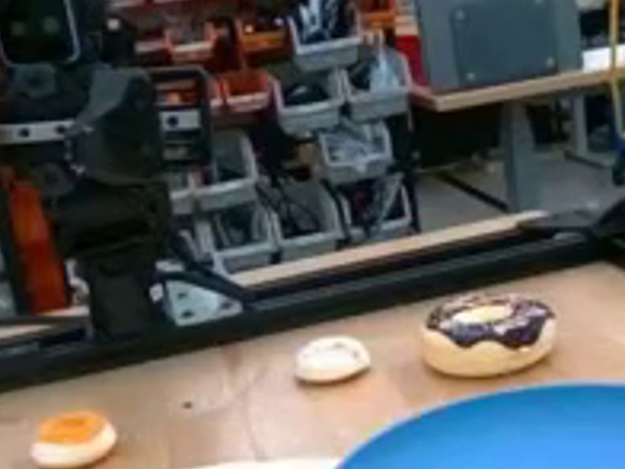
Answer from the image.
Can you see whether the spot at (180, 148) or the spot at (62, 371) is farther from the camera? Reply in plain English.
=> It would be the spot at (62, 371).
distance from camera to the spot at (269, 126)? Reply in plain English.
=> It's roughly 94.8 inches from the lens.
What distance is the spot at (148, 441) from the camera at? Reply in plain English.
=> Its depth is about 23.6 inches.
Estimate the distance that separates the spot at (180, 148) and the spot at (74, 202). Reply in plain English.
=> It's about 4.8 inches.
